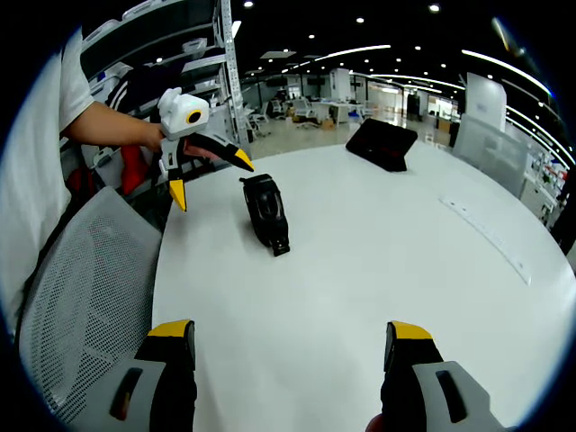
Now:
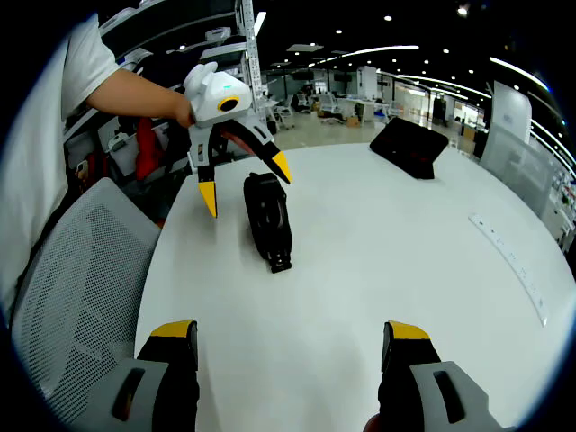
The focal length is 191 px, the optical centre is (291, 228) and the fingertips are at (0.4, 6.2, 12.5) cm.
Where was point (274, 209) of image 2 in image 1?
[273, 201]
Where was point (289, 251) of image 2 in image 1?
[286, 237]
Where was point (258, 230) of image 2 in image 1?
[259, 221]
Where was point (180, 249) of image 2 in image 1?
[185, 249]
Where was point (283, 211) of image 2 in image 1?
[279, 203]
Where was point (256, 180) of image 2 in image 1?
[255, 179]
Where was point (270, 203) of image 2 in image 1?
[270, 196]
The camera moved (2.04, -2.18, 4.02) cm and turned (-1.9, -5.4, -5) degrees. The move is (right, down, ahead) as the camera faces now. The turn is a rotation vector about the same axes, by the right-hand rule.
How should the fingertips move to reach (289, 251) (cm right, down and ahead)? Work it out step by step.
In image 1: (286, 237)
Lens distortion: small
Without the rotation = (286, 237) rotated by (1.9, 5.4, 5) degrees = (304, 231)
Disparity in y = 231 − 251 = -20 px
Pixels from centre = 231 − 228 = 3 px
Depth = (focal length × move down − pixels from centre × move ahead) ÷ disparity = (191 × (-2.18) − 3 × 4.02) ÷ (-20) = (-416.38 − 12.06) ÷ (-20) = -428.44 ÷ (-20) = 21.4 cm
Right of the camera = (x − centre x) × depth ÷ focal length = (289 − 291) × 21.4 ÷ 191 = -0.2 cm
Down from the camera = (y − centre y) × depth ÷ focal length = (251 − 228) × 21.4 ÷ 191 = 2.6 cm
From the fingertips = (right, down, depth) − fingertips = (-0.2, 2.6, 21.4) − (0.4, 6.2, 12.5) = (-0.6, -3.6, 8.9) cm
Between the fingers? no
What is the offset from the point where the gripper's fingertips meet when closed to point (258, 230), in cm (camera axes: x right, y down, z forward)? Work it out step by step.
In image 1: (259, 221)
Lens distortion: small
Without the rotation = (259, 221) rotated by (1.9, 5.4, 5) degrees = (278, 213)
Disparity in x = 278 − 258 = 20 px
Pixels from centre = 278 − 291 = -13 px
Depth = (focal length × move right − pixels from centre × move ahead) ÷ disparity = (191 × 2.04 − (-13) × 4.02) ÷ 20 = (389.64 − (-52.26)) ÷ 20 = 441.9 ÷ 20 = 22.1 cm
Right of the camera = (x − centre x) × depth ÷ focal length = (258 − 291) × 22.1 ÷ 191 = -3.8 cm
Down from the camera = (y − centre y) × depth ÷ focal length = (230 − 228) × 22.1 ÷ 191 = 0.2 cm
From the fingertips = (right, down, depth) − fingertips = (-3.8, 0.2, 22.1) − (0.4, 6.2, 12.5) = (-4.2, -6.0, 9.6) cm
Between the fingers? no
